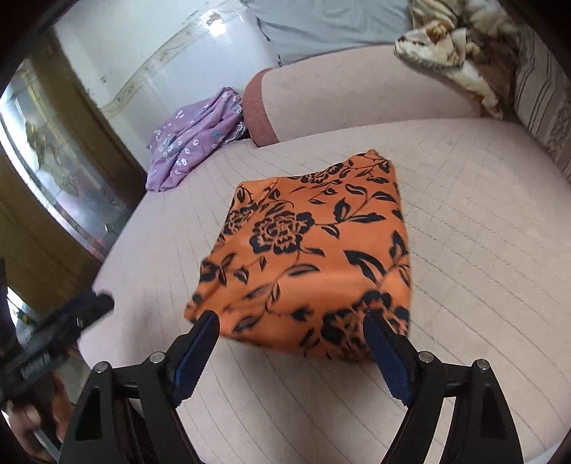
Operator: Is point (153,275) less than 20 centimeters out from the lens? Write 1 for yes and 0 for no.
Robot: 0
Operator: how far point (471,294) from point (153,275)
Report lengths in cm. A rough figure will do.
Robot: That's roughly 53 centimeters.
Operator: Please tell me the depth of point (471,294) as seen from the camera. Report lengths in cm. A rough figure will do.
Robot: That's 17 centimeters.
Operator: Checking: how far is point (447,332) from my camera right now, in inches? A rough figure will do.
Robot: I'd estimate 7 inches.
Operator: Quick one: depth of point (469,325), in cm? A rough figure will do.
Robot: Its depth is about 16 centimeters.
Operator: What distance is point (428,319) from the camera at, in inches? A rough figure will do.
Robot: The camera is 7 inches from point (428,319).
